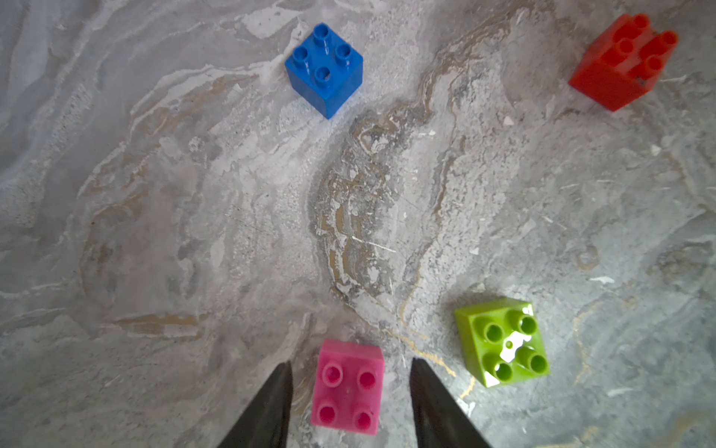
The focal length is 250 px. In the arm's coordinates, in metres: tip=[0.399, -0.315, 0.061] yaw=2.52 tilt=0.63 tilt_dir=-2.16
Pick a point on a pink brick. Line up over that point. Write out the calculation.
Pink brick: at (347, 385)
Where the gripper would land: (353, 350)
Offset right in the picture ≈ -0.003 m
Offset up in the picture ≈ -0.015 m
Picture right, in the arm's axes = (cos(yaw), sin(yaw)) = (cos(2.52), sin(2.52)) = (-0.813, 0.582)
Picture up, in the arm's axes = (-sin(yaw), cos(yaw)) = (-0.582, -0.813)
Move = offset right * picture right + offset up * picture up = -0.003 * (-0.813, 0.582) + (-0.015) * (-0.582, -0.813) = (0.011, 0.010) m
Goal = tip + move = (0.399, -0.315) + (0.011, 0.010) = (0.410, -0.305) m
Length of the move = sqrt(0.011^2 + 0.010^2) = 0.015 m
Lined up before moving (within 0.02 m)? 0.015 < 0.02, so yes
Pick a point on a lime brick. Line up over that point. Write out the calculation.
Lime brick: at (502, 340)
Where the gripper would land: (353, 350)
Offset right in the picture ≈ 0.069 m
Offset up in the picture ≈ 0.005 m
Picture right, in the arm's axes = (cos(yaw), sin(yaw)) = (cos(2.52), sin(2.52)) = (-0.813, 0.582)
Picture up, in the arm's axes = (-sin(yaw), cos(yaw)) = (-0.582, -0.813)
Move = offset right * picture right + offset up * picture up = 0.069 * (-0.813, 0.582) + 0.005 * (-0.582, -0.813) = (-0.059, 0.036) m
Goal = tip + move = (0.399, -0.315) + (-0.059, 0.036) = (0.340, -0.279) m
Length of the move = sqrt((-0.059)^2 + 0.036^2) = 0.069 m
Lined up before moving (within 0.02 m)? 0.069 >= 0.02, so no
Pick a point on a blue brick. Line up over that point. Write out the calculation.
Blue brick: at (325, 68)
Where the gripper would land: (353, 350)
Offset right in the picture ≈ -0.014 m
Offset up in the picture ≈ 0.134 m
Picture right, in the arm's axes = (cos(yaw), sin(yaw)) = (cos(2.52), sin(2.52)) = (-0.813, 0.582)
Picture up, in the arm's axes = (-sin(yaw), cos(yaw)) = (-0.582, -0.813)
Move = offset right * picture right + offset up * picture up = -0.014 * (-0.813, 0.582) + 0.134 * (-0.582, -0.813) = (-0.067, -0.117) m
Goal = tip + move = (0.399, -0.315) + (-0.067, -0.117) = (0.332, -0.432) m
Length of the move = sqrt((-0.067)^2 + (-0.117)^2) = 0.135 m
Lined up before moving (within 0.02 m)? 0.135 >= 0.02, so no
